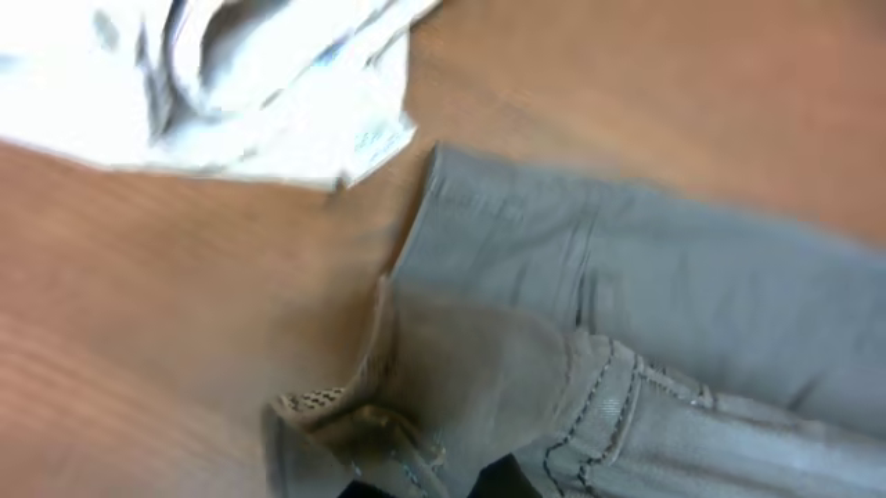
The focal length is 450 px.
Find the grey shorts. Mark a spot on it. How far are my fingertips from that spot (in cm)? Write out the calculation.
Where the fingertips would meet: pixel (440, 409), depth ≈ 9.5 cm
Grey shorts: pixel (739, 295), depth ≈ 24.2 cm
Forward = object depth − fingertip depth = 24.2 − 9.5 = 14.7 cm
Right of the fingertips ≈ 16.1 cm
Down from the fingertips ≈ -0.9 cm
Total distance = √(forward² + right² + down²) = √(14.7² + 16.1² + (-0.9)²) = 21.8 cm
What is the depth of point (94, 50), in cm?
16.6
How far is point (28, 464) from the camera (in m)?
0.198
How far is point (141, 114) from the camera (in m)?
0.163
